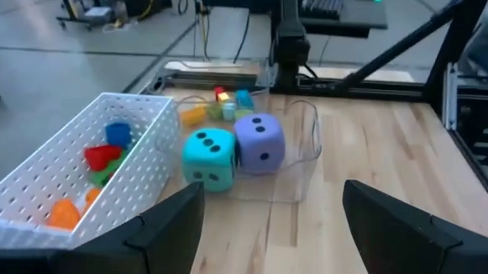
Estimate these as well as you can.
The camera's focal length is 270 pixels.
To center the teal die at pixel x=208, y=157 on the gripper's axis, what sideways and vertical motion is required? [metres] Left by 0.077 m, then down by 0.109 m.
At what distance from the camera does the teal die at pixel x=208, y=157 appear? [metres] 0.424 m.
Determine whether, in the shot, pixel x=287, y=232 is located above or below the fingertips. Below.
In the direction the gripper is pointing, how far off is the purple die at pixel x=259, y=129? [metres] 0.365 m.
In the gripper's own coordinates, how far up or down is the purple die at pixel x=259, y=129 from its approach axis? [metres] Down by 0.084 m.
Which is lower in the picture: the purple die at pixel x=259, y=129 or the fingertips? The fingertips.
